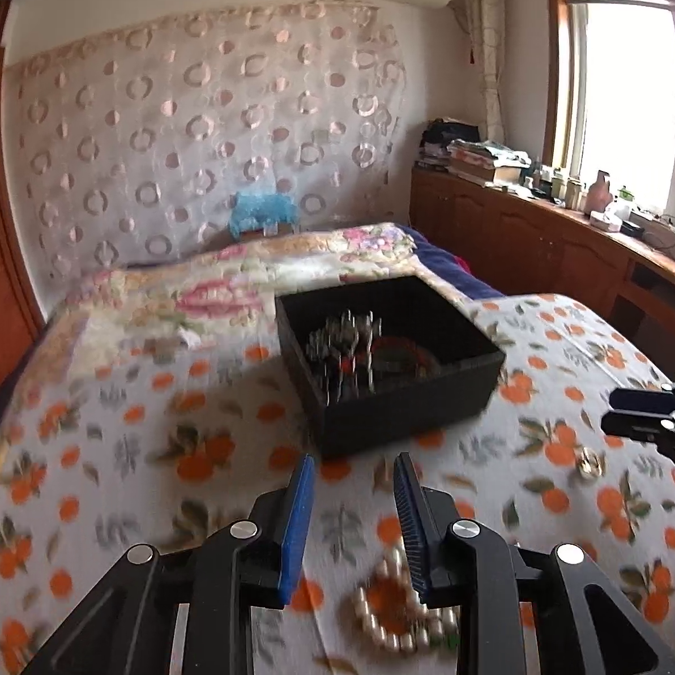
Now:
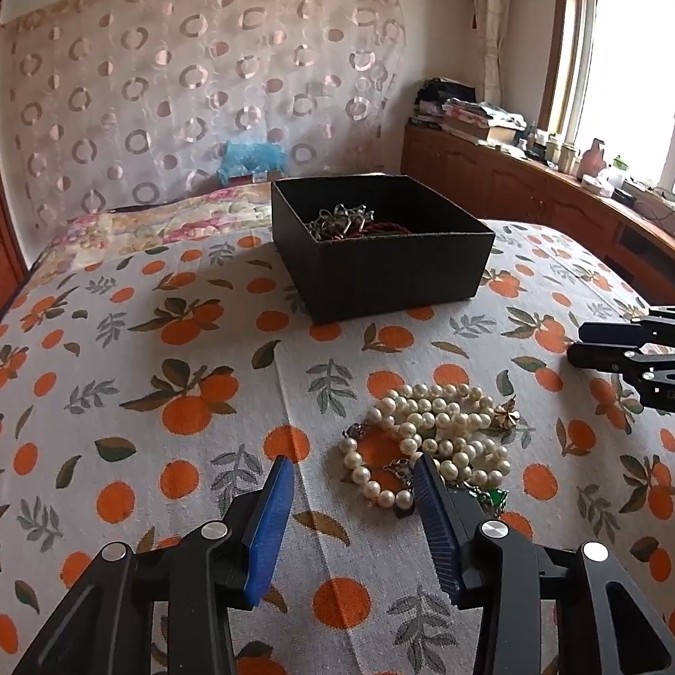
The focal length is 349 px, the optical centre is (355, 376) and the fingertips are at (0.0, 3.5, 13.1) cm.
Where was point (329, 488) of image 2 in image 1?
[342, 633]
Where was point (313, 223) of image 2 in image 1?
[321, 333]
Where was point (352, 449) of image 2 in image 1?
[362, 601]
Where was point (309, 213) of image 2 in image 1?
[316, 325]
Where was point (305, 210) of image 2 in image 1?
[311, 321]
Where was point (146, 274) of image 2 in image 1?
[156, 390]
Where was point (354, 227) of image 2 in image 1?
[362, 344]
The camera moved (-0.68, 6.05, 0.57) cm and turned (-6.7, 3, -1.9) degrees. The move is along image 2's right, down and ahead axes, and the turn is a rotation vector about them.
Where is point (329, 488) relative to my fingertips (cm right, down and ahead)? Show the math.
In image 1: (342, 633)
Lens distortion: too large to triangulate
Depth by eye ≈ 14.3 cm
Right of the camera = (x - centre x) * depth / focal length = (329 - 355) * 14.3 / 349 = -1.1 cm
Down from the camera = (y - centre y) * depth / focal length = (488 - 376) * 14.3 / 349 = 4.6 cm
From the fingertips = (right, down, depth) - fingertips = (-1.1, 4.6, 14.3) - (0.0, 3.5, 13.1) = (-1.1, 1.1, 1.2) cm
Between the fingers? maybe
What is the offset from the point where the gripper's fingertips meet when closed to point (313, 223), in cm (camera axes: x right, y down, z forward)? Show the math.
In image 1: (321, 333)
Lens distortion: too large to triangulate
Depth by eye ≈ 27.3 cm
Right of the camera ≈ -3.5 cm
Down from the camera ≈ -13.0 cm
From the fingertips = (right, down, depth) - fingertips = (-3.5, -13.0, 27.3) - (0.0, 3.5, 13.1) = (-3.5, -16.5, 14.2) cm
Between the fingers? no
